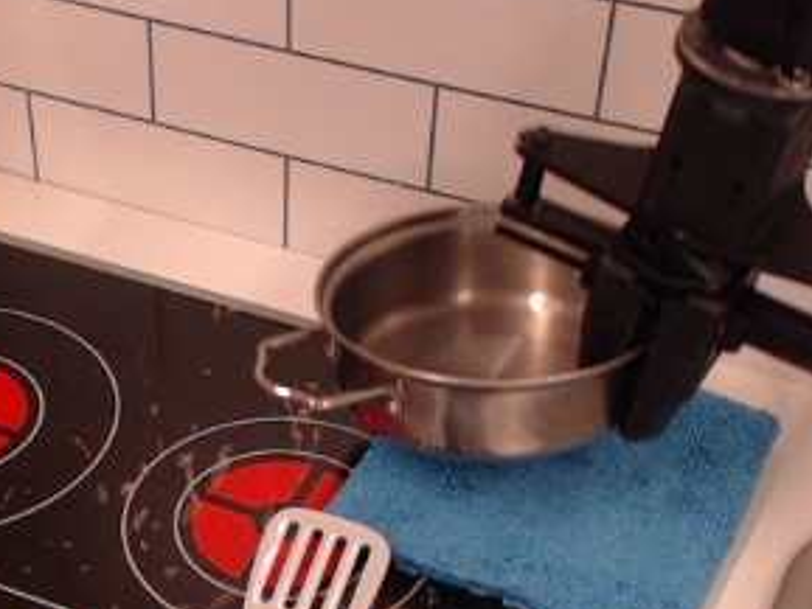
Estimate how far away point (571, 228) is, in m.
0.444
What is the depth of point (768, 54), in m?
0.381
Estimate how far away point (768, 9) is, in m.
0.376
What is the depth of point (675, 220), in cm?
41.8
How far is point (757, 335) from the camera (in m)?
0.431
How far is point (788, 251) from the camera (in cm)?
41.6
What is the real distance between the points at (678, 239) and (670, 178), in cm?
1.5
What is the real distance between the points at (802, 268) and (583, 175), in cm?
5.8
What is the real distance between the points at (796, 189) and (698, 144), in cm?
4.7
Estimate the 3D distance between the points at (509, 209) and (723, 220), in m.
0.061
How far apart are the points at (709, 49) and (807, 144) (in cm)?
5.0
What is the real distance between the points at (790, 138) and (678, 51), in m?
0.033
